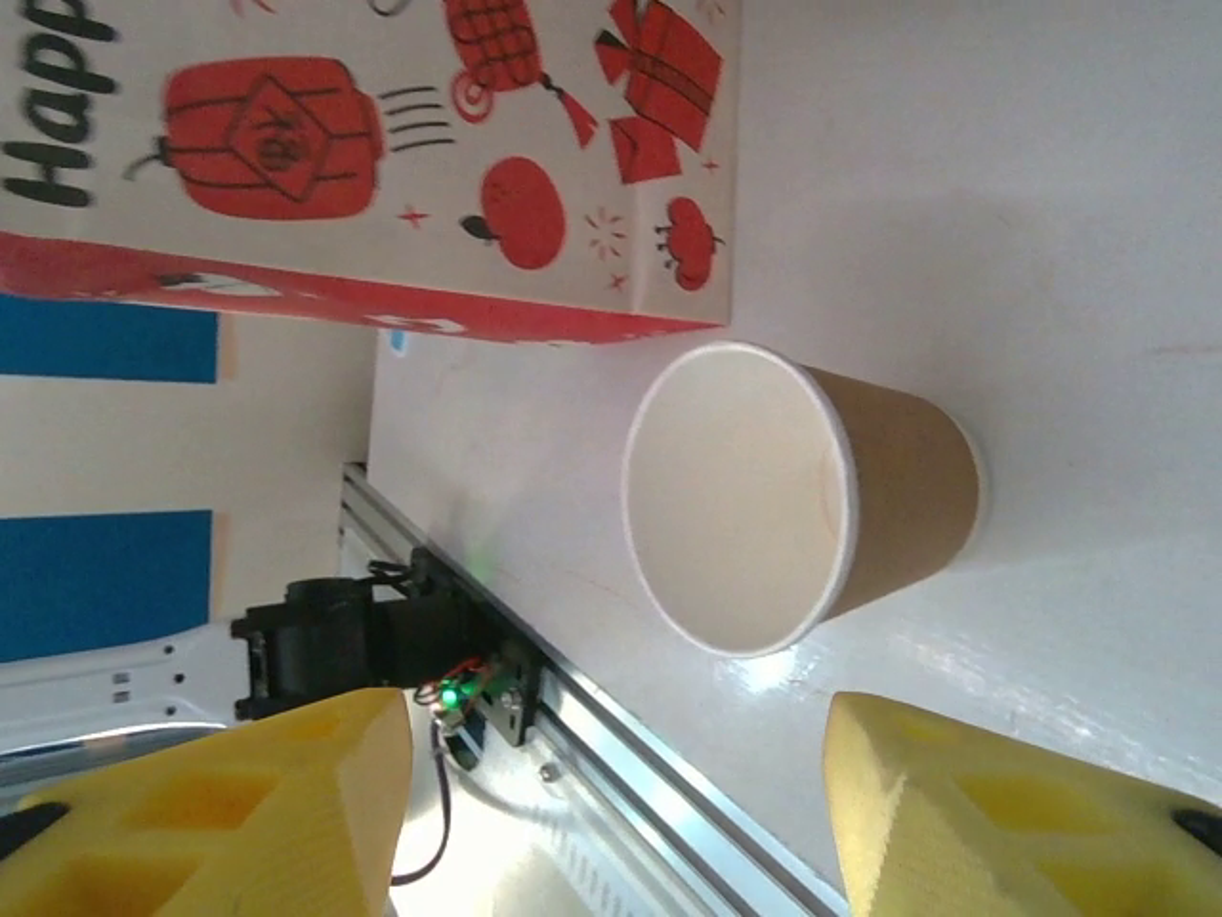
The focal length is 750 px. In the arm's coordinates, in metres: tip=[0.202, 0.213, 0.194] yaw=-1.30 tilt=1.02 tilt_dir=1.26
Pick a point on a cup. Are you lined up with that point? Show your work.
Cup: pixel (802, 501)
Where the gripper would land if lowered straight down: (1158, 593)
Error right in the picture ≈ -0.117 m
Error up in the picture ≈ 0.022 m
Picture right, in the arm's axes = (cos(yaw), sin(yaw)) = (cos(-1.30), sin(-1.30)) = (0.267, -0.964)
Picture up, in the arm's axes = (-sin(yaw), cos(yaw)) = (0.964, 0.267)
Move = error right · picture right + error up · picture up = -0.117 · (0.267, -0.964) + 0.022 · (0.964, 0.267) = (-0.010, 0.119) m
Goal = tip + move = (0.202, 0.213) + (-0.010, 0.119) = (0.192, 0.332) m
Length of the move = √((-0.010)² + 0.119²) = 0.119 m
Lined up (within 0.02 m)? 0.119 ≥ 0.02, so no
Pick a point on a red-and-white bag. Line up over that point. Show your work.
Red-and-white bag: pixel (384, 172)
Where the gripper would land if lowered straight down: (1158, 593)
Error right in the picture ≈ -0.153 m
Error up in the picture ≈ 0.126 m
Picture right, in the arm's axes = (cos(yaw), sin(yaw)) = (cos(-1.30), sin(-1.30)) = (0.267, -0.964)
Picture up, in the arm's axes = (-sin(yaw), cos(yaw)) = (0.964, 0.267)
Move = error right · picture right + error up · picture up = -0.153 · (0.267, -0.964) + 0.126 · (0.964, 0.267) = (0.081, 0.181) m
Goal = tip + move = (0.202, 0.213) + (0.081, 0.181) = (0.283, 0.394) m
Length of the move = √(0.081² + 0.181²) = 0.198 m
Lined up to begin with (within 0.02 m)? 0.198 ≥ 0.02, so no
